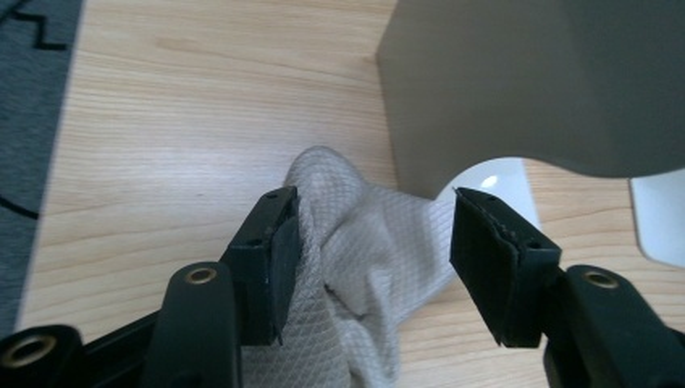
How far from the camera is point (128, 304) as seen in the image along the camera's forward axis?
14.5 cm

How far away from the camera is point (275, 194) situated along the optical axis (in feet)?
0.34

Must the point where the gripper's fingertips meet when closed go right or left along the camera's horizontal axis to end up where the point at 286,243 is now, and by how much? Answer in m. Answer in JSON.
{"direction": "left", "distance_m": 0.025}

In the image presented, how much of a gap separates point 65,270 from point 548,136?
18.5 cm

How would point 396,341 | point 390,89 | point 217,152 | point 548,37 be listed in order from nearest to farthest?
point 548,37 → point 396,341 → point 217,152 → point 390,89

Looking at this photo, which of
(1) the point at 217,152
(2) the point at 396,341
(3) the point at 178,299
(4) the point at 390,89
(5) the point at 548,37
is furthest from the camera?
(4) the point at 390,89

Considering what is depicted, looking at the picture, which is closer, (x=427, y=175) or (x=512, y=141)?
(x=512, y=141)

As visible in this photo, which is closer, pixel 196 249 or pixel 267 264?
pixel 267 264

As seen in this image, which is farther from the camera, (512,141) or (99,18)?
(99,18)

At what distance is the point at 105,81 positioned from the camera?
174 millimetres

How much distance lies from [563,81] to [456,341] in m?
0.13

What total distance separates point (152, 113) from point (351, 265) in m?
0.12

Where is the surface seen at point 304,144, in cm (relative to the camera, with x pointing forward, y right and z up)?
(18.7, -1.9, 2.6)

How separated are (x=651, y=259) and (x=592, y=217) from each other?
46 millimetres

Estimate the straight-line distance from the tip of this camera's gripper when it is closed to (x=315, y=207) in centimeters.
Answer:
5.6

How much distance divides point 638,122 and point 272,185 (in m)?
0.14

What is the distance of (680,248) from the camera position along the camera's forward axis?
225 mm

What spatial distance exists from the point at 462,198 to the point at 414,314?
9.3 cm

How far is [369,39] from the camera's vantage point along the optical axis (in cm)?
22.2

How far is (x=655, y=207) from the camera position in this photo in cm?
23.1

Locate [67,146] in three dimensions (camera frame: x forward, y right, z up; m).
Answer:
(0.159, -0.126, 0.022)

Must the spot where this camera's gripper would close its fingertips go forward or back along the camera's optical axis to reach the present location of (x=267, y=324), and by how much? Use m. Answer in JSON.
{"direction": "back", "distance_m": 0.033}

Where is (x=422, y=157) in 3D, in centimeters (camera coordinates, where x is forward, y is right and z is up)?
(16.8, 3.9, 1.7)

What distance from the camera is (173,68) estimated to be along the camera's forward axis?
0.18 m

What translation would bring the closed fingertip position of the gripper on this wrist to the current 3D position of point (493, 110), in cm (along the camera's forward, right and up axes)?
(0.8, 4.2, 3.5)

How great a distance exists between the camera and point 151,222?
0.516 ft

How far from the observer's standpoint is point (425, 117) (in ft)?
0.54
